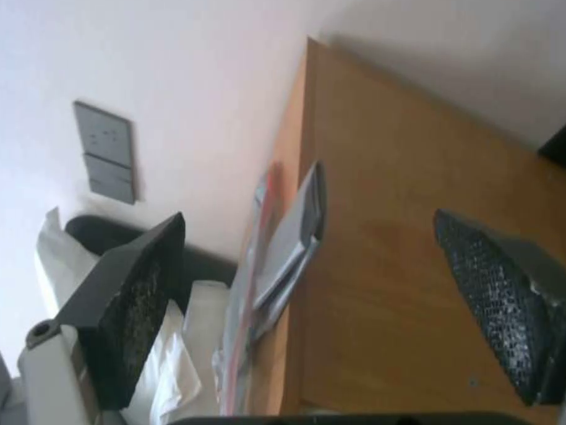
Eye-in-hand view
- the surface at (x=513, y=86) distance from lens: 16 inches
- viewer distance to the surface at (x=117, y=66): 17 inches
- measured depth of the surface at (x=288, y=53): 16 inches
